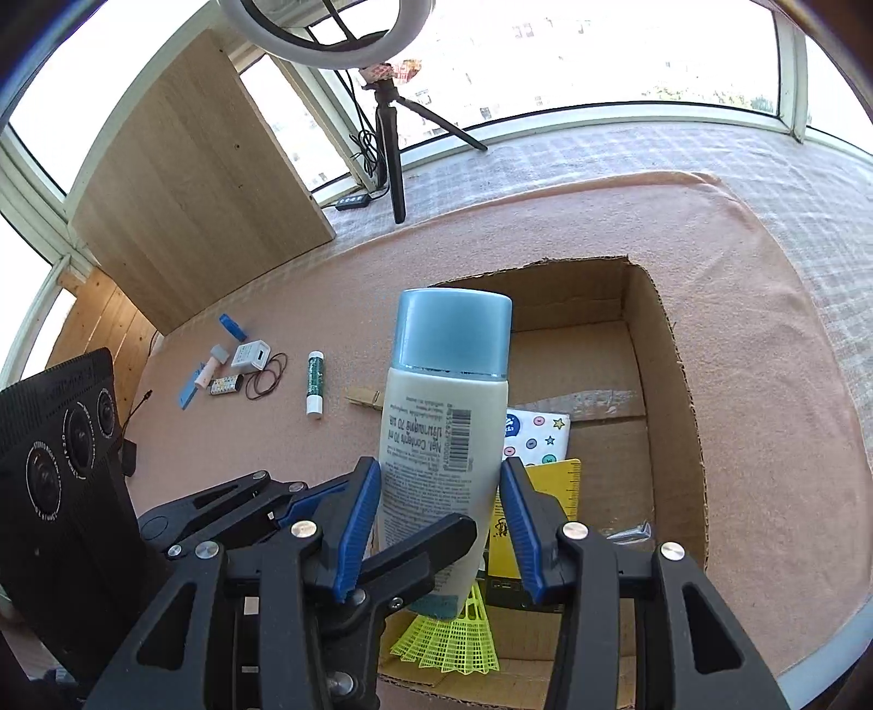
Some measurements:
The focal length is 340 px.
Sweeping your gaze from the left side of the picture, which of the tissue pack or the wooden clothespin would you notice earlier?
the wooden clothespin
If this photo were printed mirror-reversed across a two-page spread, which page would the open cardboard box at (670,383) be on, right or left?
left
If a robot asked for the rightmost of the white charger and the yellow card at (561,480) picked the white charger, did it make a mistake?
yes
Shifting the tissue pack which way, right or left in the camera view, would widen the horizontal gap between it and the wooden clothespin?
right
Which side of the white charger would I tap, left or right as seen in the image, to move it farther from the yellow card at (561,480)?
right
